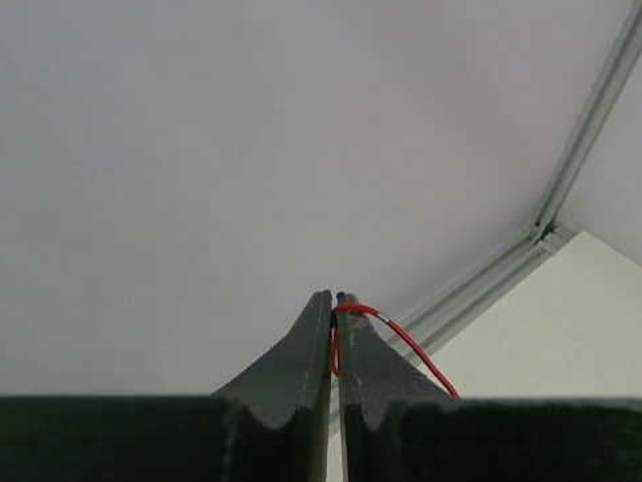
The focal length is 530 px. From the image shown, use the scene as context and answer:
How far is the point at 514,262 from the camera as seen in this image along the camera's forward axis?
794mm

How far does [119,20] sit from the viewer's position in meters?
0.24

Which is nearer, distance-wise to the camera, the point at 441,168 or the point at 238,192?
the point at 238,192

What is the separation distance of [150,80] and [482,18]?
28.7cm

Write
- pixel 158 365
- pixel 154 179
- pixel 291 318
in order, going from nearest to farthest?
pixel 154 179
pixel 158 365
pixel 291 318

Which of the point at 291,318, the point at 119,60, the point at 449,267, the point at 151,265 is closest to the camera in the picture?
the point at 119,60

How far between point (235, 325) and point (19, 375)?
0.17m

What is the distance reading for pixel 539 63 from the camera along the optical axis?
1.761 feet

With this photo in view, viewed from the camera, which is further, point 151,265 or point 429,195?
point 429,195

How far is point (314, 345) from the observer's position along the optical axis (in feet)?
0.33

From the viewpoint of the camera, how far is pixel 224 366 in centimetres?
47.5

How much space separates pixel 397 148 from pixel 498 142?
189mm

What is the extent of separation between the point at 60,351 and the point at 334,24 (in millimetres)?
267

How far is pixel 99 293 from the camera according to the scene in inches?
12.83

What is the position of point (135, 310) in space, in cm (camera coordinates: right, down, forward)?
(-12.4, 4.7, 35.6)

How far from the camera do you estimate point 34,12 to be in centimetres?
21.6

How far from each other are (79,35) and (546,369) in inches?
23.53

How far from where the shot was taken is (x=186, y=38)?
26.6 centimetres

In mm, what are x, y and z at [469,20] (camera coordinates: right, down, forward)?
(119, -176, 412)

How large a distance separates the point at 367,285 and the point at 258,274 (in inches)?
7.23

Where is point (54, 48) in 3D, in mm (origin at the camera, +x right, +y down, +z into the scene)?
(-115, -83, 229)

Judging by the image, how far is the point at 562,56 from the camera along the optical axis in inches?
22.13

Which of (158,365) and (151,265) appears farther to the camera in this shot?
(158,365)
